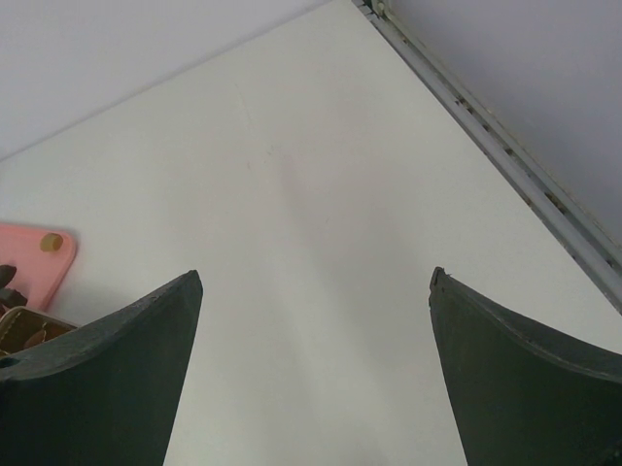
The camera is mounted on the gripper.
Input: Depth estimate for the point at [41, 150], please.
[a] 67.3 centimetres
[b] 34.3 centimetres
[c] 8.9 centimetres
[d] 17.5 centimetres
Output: a
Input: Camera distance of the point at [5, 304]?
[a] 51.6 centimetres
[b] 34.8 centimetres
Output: a
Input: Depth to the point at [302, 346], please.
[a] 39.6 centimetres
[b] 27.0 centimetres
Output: a
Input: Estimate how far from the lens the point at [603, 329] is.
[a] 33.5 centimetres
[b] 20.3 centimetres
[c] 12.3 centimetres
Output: a
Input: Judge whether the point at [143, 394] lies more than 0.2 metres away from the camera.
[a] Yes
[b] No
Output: b
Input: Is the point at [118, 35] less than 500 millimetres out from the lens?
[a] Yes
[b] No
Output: b
